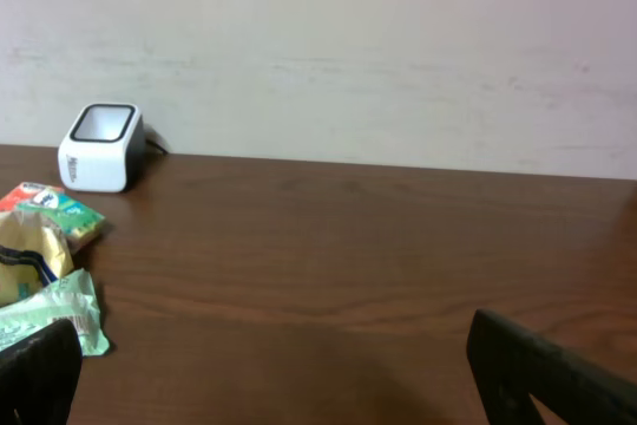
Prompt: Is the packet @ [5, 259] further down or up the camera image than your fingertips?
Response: up

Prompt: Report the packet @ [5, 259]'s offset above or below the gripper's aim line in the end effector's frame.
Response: down by 8.4cm

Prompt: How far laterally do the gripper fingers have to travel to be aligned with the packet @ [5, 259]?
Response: left by 20.2cm

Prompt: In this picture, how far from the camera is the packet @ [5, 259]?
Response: 29.3cm

